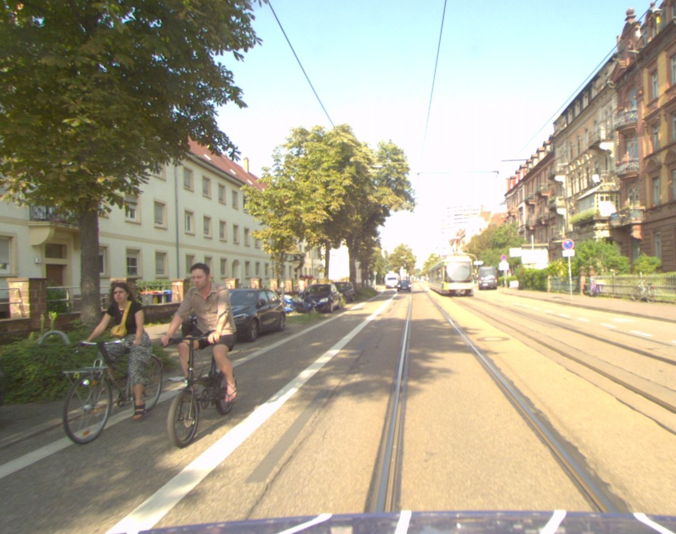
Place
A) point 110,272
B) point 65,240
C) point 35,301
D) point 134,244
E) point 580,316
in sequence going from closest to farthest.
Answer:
1. point 35,301
2. point 580,316
3. point 65,240
4. point 110,272
5. point 134,244

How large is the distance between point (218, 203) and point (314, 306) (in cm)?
1994

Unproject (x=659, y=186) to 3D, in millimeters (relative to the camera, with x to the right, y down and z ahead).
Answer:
(22377, -5639, 28716)

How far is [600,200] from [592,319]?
2379cm

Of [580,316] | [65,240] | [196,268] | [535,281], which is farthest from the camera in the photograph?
[535,281]

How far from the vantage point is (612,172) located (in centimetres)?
3503

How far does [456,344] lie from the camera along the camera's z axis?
10.4 meters

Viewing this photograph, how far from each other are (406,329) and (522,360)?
634cm

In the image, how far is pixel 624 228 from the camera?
33.0m

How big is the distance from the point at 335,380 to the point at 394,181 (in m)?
32.2

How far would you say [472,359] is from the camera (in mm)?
8687

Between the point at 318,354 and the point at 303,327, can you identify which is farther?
the point at 303,327

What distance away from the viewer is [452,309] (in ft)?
69.7

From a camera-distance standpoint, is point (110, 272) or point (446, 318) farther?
point (110, 272)

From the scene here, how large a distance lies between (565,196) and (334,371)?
4691 centimetres

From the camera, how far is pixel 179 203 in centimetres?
3158

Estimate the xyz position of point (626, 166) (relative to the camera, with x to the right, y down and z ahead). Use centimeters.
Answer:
(2271, -792, 3287)

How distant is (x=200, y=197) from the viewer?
1355 inches

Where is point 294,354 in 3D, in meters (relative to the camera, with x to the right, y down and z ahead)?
(-0.93, 2.06, 10.87)

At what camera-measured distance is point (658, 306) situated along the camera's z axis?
17.2 meters

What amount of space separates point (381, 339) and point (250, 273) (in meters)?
33.0

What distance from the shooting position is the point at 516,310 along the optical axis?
19274 mm

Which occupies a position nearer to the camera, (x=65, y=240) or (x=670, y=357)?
(x=670, y=357)
